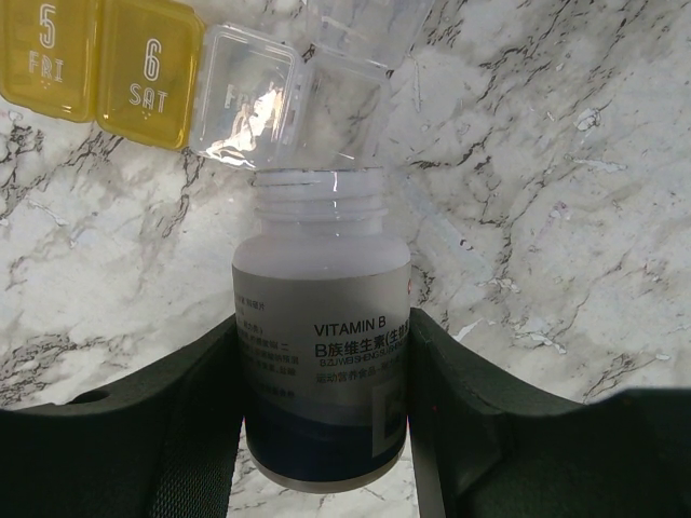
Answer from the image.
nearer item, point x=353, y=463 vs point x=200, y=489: Point x=200, y=489
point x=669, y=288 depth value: 17.3 cm
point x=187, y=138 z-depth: 13.3 cm
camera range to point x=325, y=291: 9.9 cm
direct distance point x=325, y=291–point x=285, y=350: 1.8 cm
